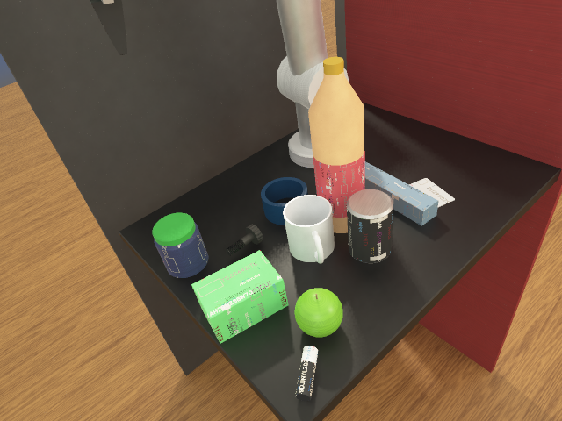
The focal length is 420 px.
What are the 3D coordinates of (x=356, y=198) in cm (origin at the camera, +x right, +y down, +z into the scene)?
(12.2, -1.9, 67.8)

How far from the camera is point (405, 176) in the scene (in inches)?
34.65

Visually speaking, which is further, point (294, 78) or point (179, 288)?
point (294, 78)

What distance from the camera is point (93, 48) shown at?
0.829 meters

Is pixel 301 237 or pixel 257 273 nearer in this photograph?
pixel 257 273

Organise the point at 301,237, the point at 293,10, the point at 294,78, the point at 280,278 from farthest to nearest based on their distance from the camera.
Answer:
the point at 294,78 > the point at 293,10 > the point at 301,237 > the point at 280,278

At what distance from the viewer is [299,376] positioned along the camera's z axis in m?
0.561

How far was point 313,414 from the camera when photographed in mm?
536

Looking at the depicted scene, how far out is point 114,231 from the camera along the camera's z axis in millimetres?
1039

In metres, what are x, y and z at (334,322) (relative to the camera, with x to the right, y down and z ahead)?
(0.075, 0.158, 0.585)

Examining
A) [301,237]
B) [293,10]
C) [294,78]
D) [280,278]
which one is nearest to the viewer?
[280,278]

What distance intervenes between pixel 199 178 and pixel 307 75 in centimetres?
46.0

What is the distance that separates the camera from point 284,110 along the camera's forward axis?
4.075 ft

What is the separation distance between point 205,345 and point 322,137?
1.066 meters

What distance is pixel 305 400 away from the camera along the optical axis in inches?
21.57

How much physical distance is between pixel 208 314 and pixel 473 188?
22.42 inches

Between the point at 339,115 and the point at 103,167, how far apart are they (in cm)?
59.1

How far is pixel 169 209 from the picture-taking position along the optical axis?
0.907m

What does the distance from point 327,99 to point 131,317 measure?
1.424 m

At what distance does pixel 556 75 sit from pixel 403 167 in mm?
315

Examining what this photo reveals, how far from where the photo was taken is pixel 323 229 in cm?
69.2

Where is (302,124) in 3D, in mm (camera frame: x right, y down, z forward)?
(48, -189, 918)

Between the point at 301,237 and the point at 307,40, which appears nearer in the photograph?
the point at 301,237
